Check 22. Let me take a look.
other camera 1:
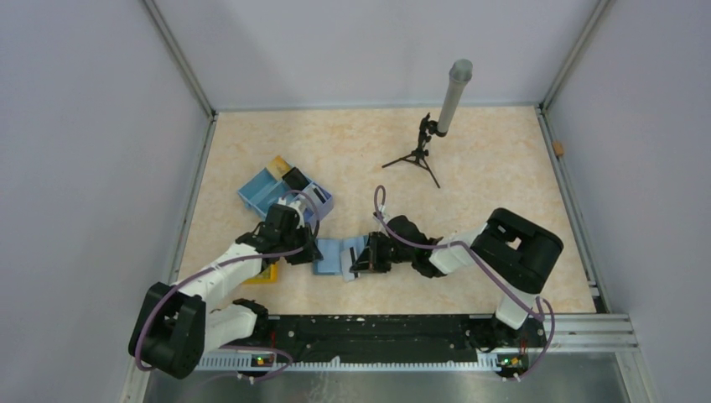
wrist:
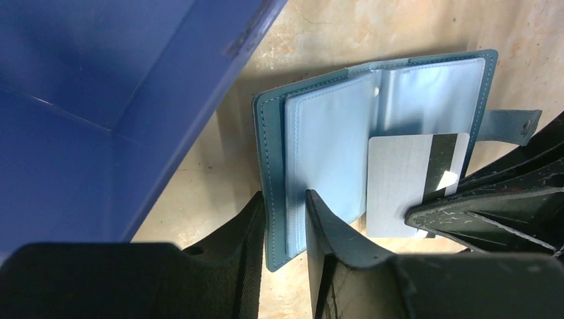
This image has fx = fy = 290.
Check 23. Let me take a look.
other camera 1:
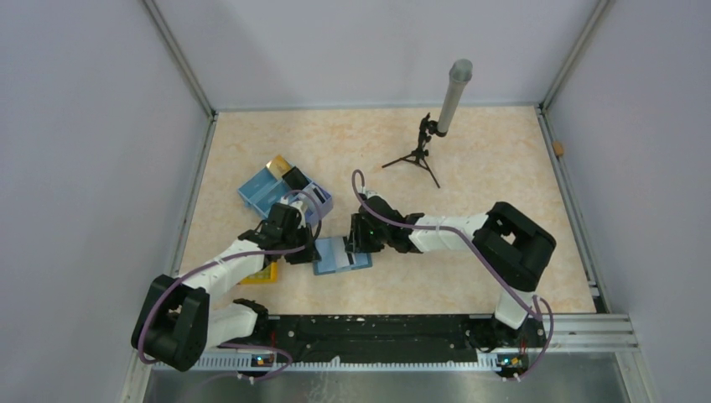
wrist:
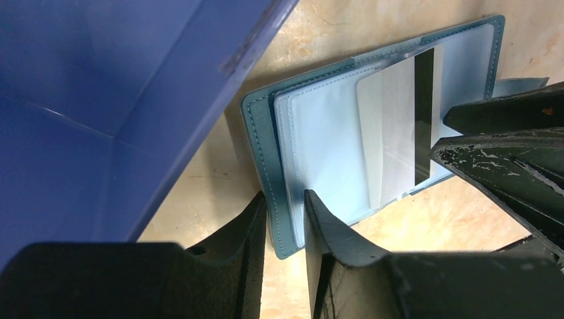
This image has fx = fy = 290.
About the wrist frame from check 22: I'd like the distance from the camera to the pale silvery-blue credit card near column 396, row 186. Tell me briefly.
Its depth is about 7.1 inches.
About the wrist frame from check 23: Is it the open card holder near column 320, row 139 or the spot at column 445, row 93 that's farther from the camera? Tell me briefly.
The spot at column 445, row 93 lies farther out.
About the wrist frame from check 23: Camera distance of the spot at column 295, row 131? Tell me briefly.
Roughly 5.1 inches from the viewpoint.
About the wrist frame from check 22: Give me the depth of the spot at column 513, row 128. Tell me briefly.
Somewhere near 7.3 inches.
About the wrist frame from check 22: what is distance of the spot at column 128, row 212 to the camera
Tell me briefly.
2.4 inches from the camera.
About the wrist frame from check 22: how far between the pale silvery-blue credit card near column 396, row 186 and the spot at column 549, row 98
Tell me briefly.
7.8 inches
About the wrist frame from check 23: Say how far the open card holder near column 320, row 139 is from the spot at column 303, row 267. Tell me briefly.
About 3.8 inches.
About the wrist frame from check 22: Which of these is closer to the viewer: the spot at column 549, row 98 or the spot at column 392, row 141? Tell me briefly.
The spot at column 392, row 141 is closest.
